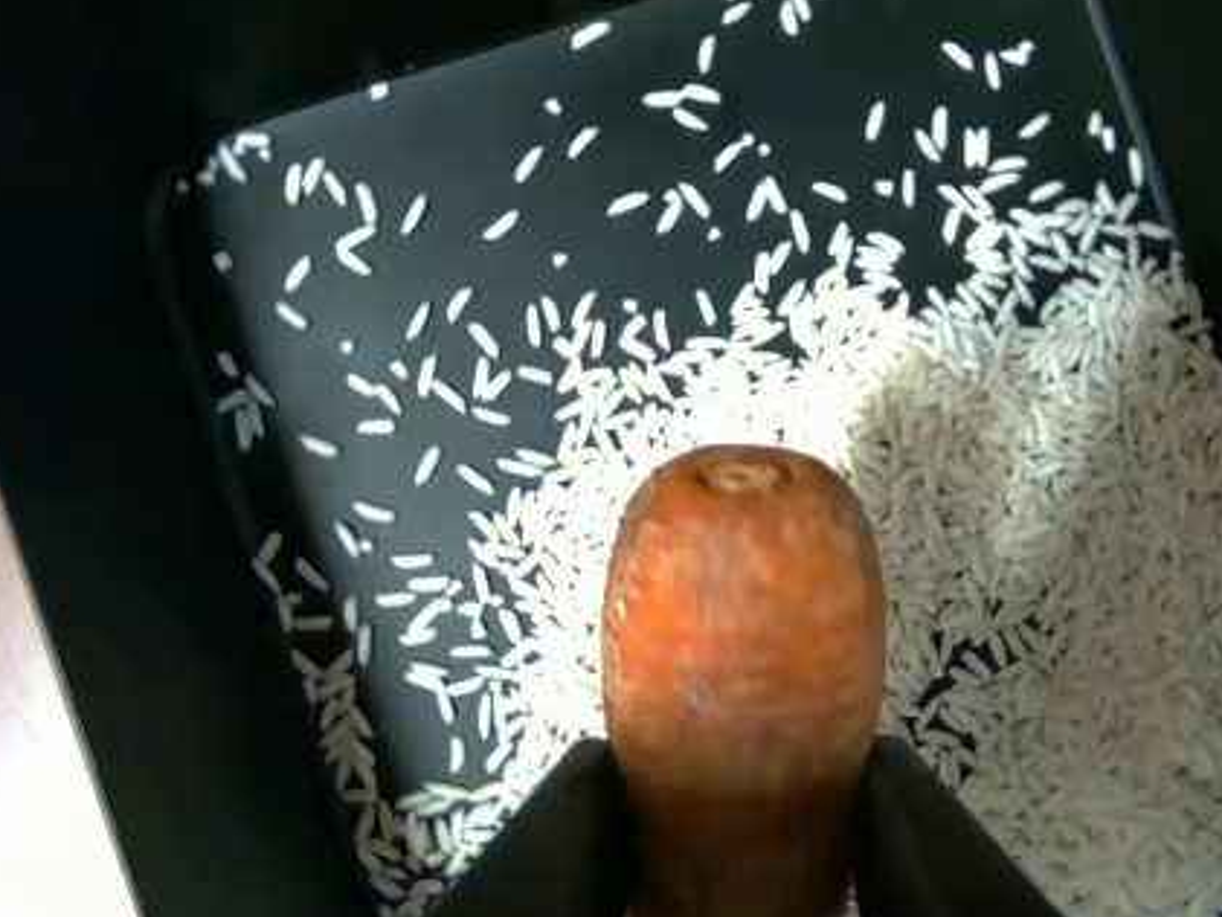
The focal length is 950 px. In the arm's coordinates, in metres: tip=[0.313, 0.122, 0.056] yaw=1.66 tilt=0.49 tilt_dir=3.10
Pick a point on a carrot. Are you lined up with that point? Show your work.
Carrot: at (741, 596)
Going straight down, the gripper lands at: (717, 787)
Gap right in the image ≈ 0.001 m
Gap up in the image ≈ 0.021 m
Image right, in the arm's axes = (cos(yaw), sin(yaw)) = (cos(1.66), sin(1.66)) = (-0.089, 0.996)
Image up, in the arm's axes = (-sin(yaw), cos(yaw)) = (-0.996, -0.089)
Move = gap right · image right + gap up · image up = 0.001 · (-0.089, 0.996) + 0.021 · (-0.996, -0.089) = (-0.021, -0.001) m
New position = tip + move = (0.313, 0.122) + (-0.021, -0.001) = (0.292, 0.121) m
Distance to move = √((-0.021)² + (-0.001)²) = 0.021 m
Lined up (within 0.02 m)? 0.021 ≥ 0.02, so no
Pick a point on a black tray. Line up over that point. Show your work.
Black tray: at (134, 42)
Going straight down, the gripper lands at: (717, 787)
Gap right in the image ≈ -0.084 m
Gap up in the image ≈ 0.095 m
Image right, in the arm's axes = (cos(yaw), sin(yaw)) = (cos(1.66), sin(1.66)) = (-0.089, 0.996)
Image up, in the arm's axes = (-sin(yaw), cos(yaw)) = (-0.996, -0.089)
Move = gap right · image right + gap up · image up = -0.084 · (-0.089, 0.996) + 0.095 · (-0.996, -0.089) = (-0.087, -0.092) m
New position = tip + move = (0.313, 0.122) + (-0.087, -0.092) = (0.226, 0.030) m
Distance to move = √((-0.087)² + (-0.092)²) = 0.127 m
Lined up already (within 0.02 m)? 0.127 ≥ 0.02, so no
